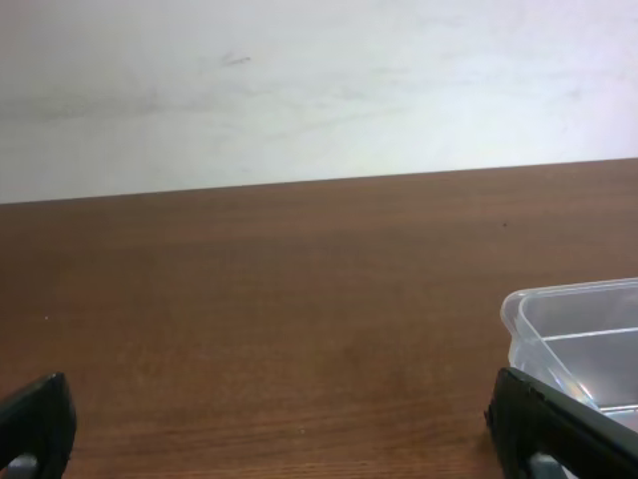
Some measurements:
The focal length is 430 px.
the container near (610,337) left/right of gripper: right
